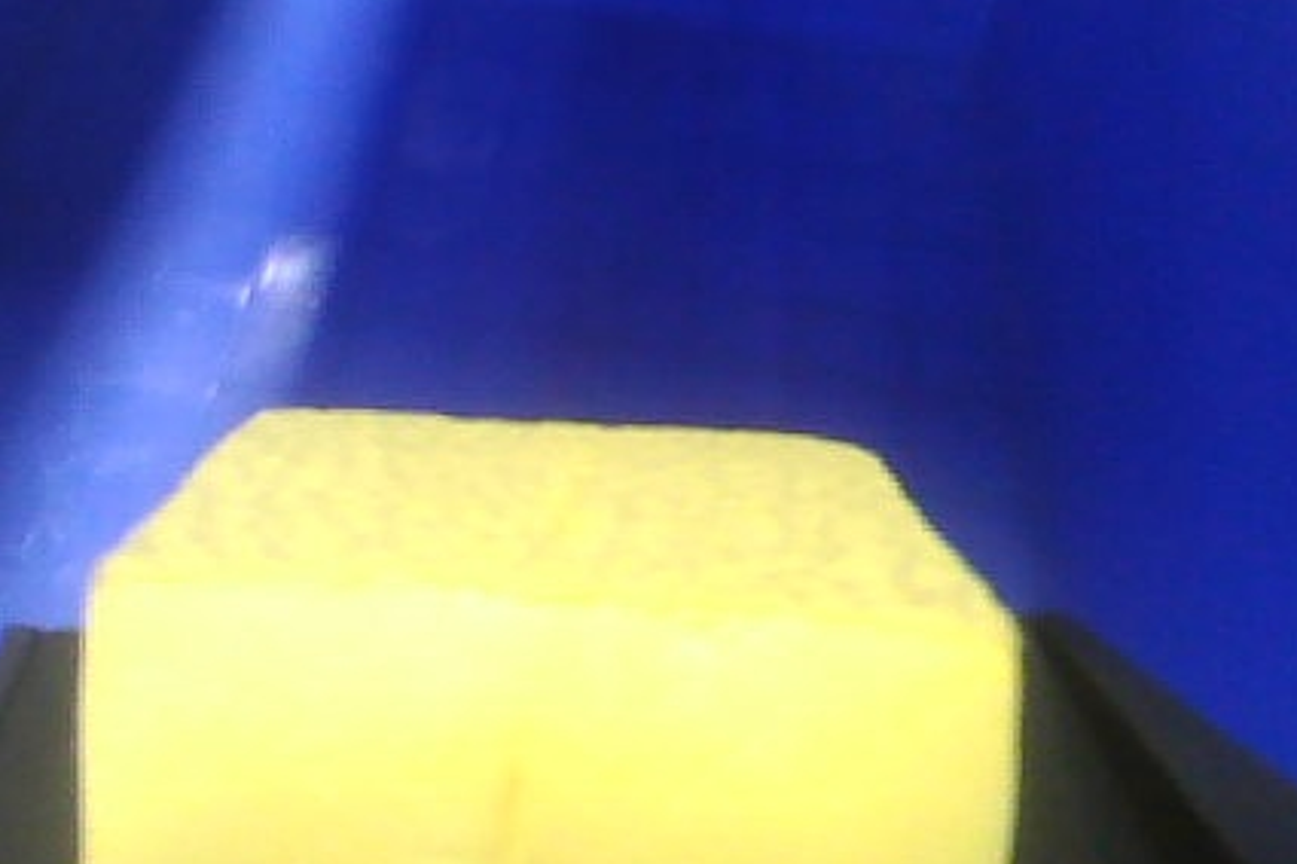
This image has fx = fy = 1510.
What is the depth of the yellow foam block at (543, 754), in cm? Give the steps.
True size ~ 5.0 cm
Edges: (83, 754), (1014, 754)
Apparent size = 1014 - 83 = 931 px
Depth = focal length * true size / apparent size = 1510 * 5.0 / 931 = 8.1 cm
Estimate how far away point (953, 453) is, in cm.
41.4
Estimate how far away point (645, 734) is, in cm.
8.0
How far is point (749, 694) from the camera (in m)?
0.08
